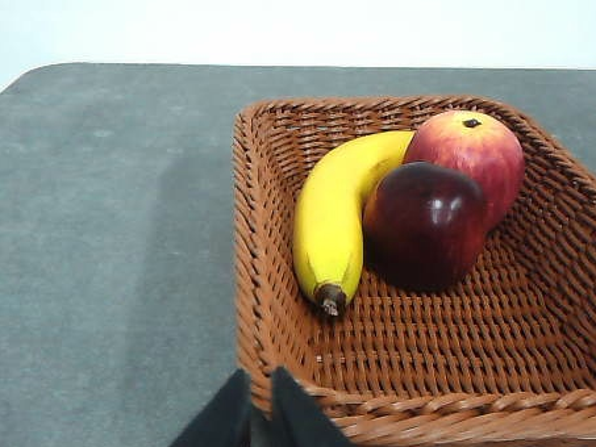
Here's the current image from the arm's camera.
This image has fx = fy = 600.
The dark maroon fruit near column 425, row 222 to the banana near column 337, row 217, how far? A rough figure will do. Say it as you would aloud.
five centimetres
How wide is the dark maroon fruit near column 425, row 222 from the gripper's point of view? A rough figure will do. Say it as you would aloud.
six centimetres
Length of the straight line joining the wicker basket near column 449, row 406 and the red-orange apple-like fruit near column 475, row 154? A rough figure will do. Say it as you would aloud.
eighteen centimetres
